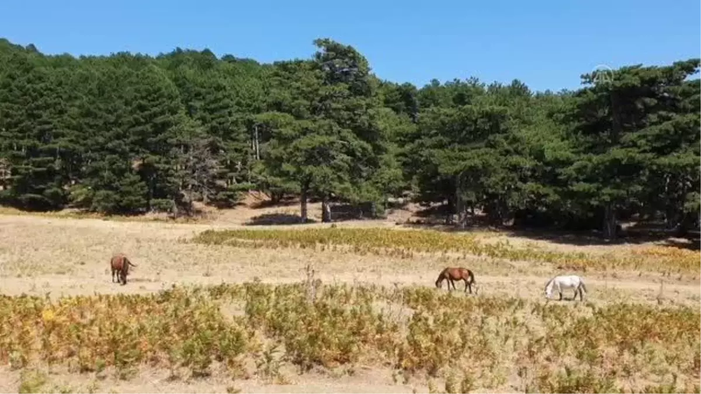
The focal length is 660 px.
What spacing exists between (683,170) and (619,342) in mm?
24648

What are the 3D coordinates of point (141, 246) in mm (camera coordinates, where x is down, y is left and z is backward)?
(2412, 10144, -32156)

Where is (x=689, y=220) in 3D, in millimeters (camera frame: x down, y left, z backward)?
(1520, -22020, -43062)

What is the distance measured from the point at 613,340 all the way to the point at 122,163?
49.6 meters

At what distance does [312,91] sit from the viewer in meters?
49.4

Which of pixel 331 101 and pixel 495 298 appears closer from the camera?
pixel 495 298

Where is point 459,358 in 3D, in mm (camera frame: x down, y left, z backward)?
(3027, -2038, -12383)

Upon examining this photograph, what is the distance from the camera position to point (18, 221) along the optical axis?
42594 mm

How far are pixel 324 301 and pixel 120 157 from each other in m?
44.0

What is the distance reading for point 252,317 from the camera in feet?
49.0

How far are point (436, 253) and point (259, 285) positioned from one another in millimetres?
13396

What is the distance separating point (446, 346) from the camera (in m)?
12.9

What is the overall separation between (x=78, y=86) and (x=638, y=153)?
59958 mm

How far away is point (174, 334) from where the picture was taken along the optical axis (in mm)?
12953

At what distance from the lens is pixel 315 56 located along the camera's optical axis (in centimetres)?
5178

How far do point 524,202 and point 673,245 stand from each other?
1116 centimetres

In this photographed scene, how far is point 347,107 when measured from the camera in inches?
1971

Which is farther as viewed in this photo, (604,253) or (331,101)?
(331,101)

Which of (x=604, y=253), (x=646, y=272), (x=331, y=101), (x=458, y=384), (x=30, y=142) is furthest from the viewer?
(x=30, y=142)

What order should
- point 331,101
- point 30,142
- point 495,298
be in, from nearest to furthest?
point 495,298 → point 331,101 → point 30,142

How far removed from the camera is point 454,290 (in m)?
21.3

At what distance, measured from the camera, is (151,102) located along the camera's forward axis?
2315 inches

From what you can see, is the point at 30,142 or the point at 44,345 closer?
the point at 44,345
